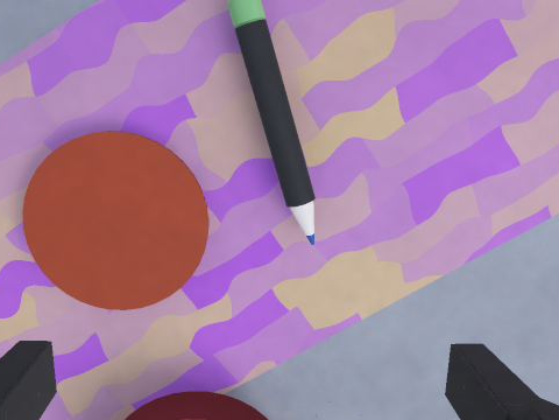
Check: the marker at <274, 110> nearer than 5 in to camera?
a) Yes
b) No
b
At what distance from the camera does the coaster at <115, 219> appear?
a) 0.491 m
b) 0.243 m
b
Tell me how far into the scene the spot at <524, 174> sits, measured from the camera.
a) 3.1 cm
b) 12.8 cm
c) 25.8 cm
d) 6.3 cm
c
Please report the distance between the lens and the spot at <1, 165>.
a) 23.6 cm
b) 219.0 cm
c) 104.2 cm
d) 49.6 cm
a
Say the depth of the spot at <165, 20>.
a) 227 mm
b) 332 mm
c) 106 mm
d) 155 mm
a
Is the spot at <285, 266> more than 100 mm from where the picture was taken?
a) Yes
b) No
a
